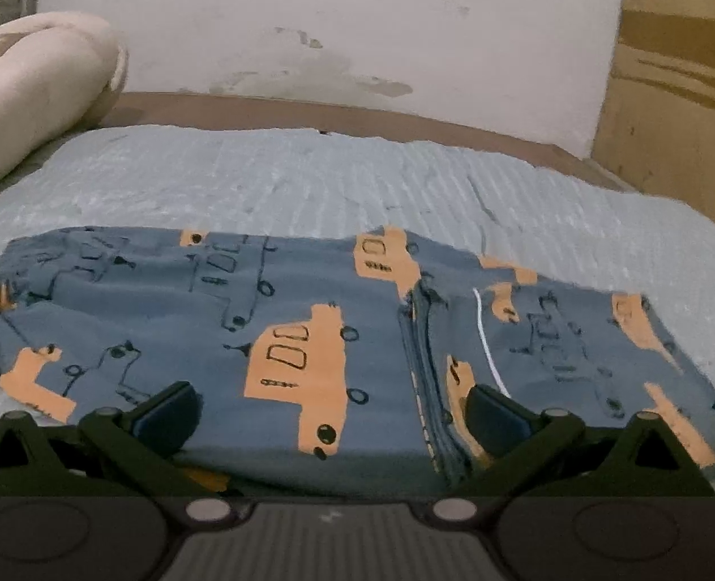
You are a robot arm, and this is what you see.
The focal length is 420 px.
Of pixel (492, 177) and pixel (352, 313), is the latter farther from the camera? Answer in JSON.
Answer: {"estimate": false}
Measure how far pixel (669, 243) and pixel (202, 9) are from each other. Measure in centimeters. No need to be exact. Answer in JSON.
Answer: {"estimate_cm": 148}
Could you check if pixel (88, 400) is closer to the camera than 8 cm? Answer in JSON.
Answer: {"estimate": false}
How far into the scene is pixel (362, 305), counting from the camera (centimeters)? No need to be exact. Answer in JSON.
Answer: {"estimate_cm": 23}
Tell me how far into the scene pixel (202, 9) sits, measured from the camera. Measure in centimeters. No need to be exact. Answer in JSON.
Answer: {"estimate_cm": 114}
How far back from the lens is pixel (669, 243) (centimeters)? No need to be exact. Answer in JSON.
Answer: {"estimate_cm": 47}
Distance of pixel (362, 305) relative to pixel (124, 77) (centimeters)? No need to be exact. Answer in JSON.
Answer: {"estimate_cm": 83}
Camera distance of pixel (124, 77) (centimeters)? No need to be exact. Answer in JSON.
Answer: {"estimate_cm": 71}
